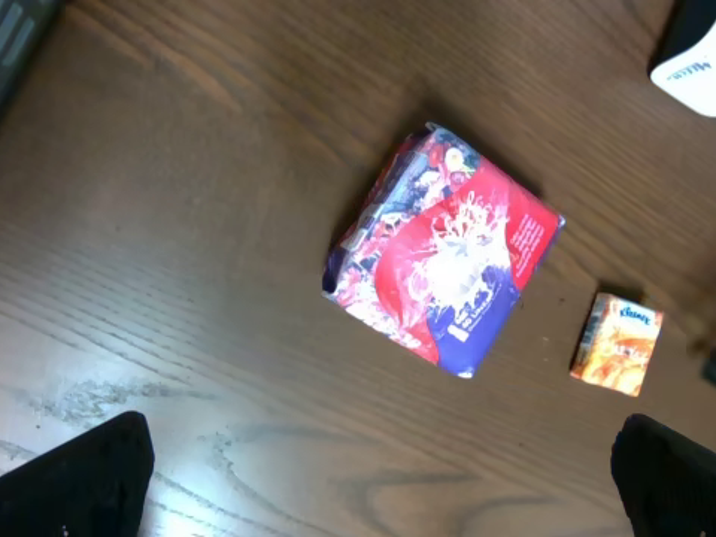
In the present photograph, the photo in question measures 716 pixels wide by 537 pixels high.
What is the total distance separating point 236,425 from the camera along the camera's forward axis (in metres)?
0.338

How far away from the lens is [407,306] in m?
0.299

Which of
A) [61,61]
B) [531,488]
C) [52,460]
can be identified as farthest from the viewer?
[531,488]

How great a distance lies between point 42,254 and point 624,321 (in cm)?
42.5

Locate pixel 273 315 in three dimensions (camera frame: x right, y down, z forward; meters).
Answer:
(-0.057, 0.032, 0.336)

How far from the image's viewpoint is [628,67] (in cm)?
39.4

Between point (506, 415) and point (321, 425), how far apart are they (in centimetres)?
15.7

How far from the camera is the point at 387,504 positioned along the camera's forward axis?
0.379 meters

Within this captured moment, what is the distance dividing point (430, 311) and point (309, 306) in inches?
3.48

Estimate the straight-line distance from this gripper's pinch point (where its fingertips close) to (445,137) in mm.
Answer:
235

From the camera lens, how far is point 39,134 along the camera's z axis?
0.940ft

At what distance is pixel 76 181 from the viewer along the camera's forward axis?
294 millimetres

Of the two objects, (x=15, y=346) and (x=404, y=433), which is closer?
(x=15, y=346)

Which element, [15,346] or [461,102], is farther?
[461,102]

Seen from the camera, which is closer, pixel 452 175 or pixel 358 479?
pixel 452 175

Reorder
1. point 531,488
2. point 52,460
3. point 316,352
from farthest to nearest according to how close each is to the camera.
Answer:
point 531,488 > point 316,352 > point 52,460

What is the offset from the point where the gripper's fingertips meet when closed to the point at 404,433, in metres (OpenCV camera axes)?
(0.034, 0.094, 0.281)

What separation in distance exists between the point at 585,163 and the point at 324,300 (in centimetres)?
24.4

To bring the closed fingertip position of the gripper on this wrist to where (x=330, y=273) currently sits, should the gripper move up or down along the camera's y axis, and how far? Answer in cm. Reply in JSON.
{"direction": "up", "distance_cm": 3.1}

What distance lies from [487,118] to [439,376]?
202 millimetres

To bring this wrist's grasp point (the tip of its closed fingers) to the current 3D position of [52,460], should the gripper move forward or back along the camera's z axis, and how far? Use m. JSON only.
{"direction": "back", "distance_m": 0.021}

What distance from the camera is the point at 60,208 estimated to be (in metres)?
0.294

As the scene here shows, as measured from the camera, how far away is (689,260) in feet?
1.434

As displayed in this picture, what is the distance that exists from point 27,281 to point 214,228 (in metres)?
0.111

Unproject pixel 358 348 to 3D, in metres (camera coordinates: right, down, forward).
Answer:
(0.001, 0.058, 0.356)

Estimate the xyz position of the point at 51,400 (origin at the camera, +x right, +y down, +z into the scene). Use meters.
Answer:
(-0.189, 0.081, 0.304)

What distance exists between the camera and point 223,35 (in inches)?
12.08
